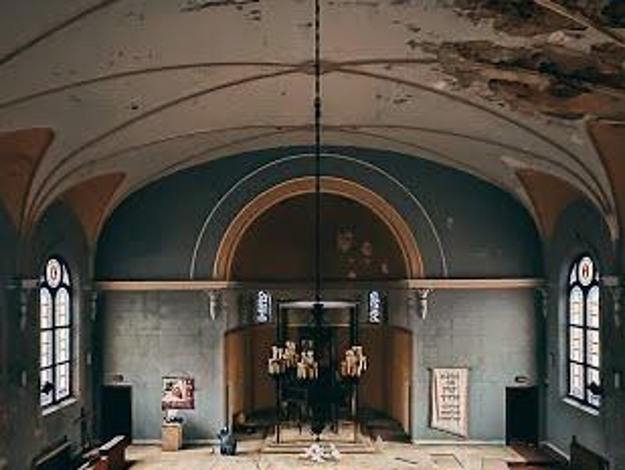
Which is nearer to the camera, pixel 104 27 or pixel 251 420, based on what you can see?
pixel 104 27

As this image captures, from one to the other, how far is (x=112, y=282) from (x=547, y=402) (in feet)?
38.3

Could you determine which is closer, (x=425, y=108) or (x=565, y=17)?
(x=565, y=17)

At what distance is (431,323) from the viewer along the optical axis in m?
20.3

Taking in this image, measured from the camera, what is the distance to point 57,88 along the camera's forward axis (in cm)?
1136

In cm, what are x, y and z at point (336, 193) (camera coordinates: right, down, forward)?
(66, -110, 2091)

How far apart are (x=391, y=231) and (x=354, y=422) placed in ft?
18.0

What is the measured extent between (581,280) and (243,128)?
338 inches

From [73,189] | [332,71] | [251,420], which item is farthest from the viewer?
[251,420]

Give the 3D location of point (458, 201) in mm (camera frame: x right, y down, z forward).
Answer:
(3776, -856, 20199)

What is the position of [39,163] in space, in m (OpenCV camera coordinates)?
(-5.05, -1.32, 14.58)

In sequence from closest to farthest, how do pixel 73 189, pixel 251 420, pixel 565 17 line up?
pixel 565 17
pixel 73 189
pixel 251 420

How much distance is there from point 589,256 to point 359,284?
7047mm

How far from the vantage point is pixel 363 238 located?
23019 mm

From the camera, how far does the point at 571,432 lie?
60.0 ft

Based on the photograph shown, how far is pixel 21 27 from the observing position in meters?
8.96

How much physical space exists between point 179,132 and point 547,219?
9279 millimetres

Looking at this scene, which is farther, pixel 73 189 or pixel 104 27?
pixel 73 189

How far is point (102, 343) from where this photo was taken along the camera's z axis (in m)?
20.4

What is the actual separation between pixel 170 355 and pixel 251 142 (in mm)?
5987

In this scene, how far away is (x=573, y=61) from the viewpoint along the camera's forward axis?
409 inches

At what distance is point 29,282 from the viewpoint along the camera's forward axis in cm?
1581

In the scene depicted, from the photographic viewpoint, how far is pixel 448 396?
20213mm
